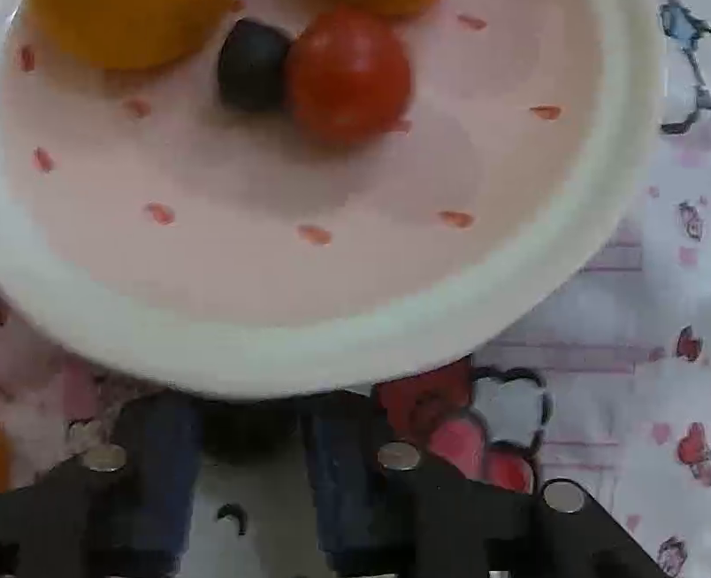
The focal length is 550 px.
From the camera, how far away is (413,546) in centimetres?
7.0

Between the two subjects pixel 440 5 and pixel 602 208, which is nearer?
pixel 602 208

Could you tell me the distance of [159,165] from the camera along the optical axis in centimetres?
13.5

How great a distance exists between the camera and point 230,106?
130 mm

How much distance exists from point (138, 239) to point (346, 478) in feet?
0.26

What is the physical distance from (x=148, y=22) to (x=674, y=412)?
0.16 m

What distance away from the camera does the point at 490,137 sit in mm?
128

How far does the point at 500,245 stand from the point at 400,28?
2.77 inches

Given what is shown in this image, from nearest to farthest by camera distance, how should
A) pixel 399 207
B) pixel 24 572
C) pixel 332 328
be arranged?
1. pixel 24 572
2. pixel 332 328
3. pixel 399 207

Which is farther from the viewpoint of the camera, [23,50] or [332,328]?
[23,50]

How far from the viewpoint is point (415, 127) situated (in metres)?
0.13

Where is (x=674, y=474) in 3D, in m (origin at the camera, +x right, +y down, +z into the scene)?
(0.077, 0.046, 0.109)

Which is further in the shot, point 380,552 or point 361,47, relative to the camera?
point 361,47

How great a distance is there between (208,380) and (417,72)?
0.310 feet

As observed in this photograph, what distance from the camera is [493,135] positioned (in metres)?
0.13

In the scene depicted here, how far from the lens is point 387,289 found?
112mm

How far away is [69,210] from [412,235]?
85mm

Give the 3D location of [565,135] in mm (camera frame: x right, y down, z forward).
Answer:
(50, -33, 116)

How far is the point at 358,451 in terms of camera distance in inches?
3.49

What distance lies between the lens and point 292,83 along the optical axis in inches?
4.60

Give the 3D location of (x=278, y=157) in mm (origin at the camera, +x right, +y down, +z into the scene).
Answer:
(-19, -33, 134)

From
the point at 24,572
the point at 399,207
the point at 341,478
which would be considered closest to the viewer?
the point at 24,572
